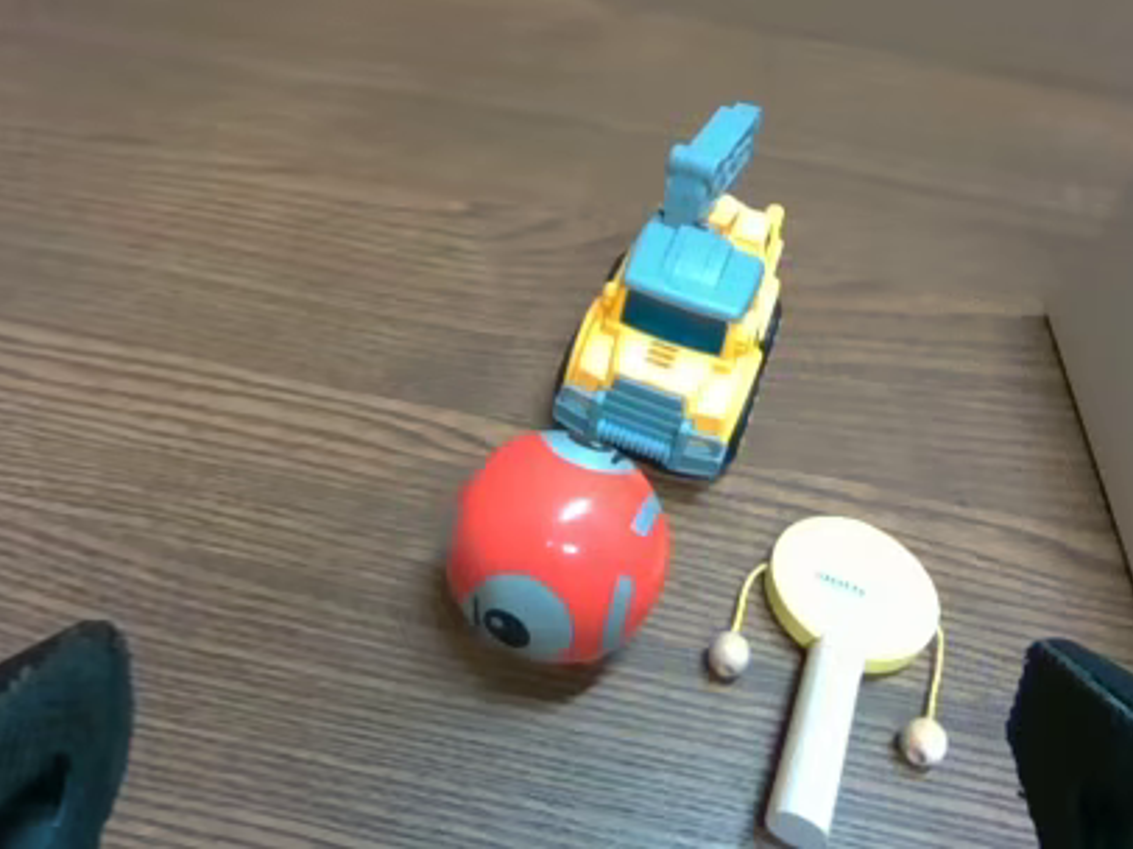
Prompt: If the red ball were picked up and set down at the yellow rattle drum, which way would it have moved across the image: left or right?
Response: right

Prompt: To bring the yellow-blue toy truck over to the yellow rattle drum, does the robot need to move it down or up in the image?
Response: down

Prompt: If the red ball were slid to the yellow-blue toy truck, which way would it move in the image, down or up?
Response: up

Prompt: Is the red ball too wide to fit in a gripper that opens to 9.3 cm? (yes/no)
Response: no

